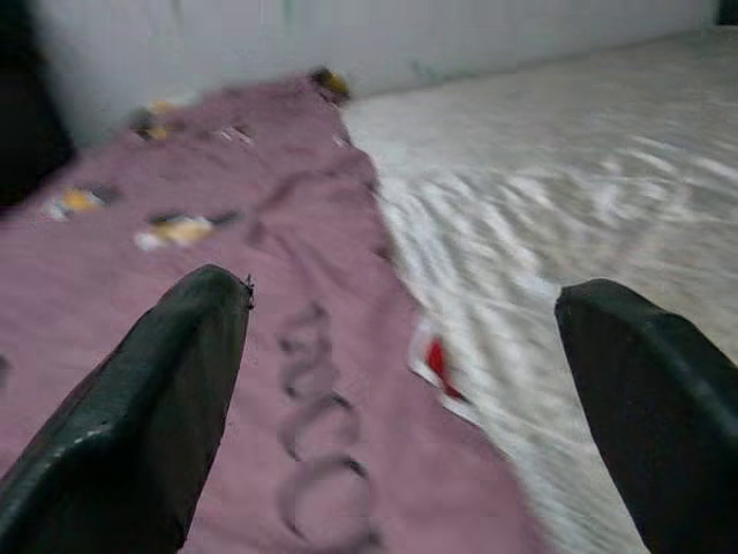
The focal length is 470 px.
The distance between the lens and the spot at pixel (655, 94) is 34.3 in.
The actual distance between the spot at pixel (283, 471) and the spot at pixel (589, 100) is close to 36.0 in.
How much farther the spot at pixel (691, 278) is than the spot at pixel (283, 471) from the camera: 4.8 in.
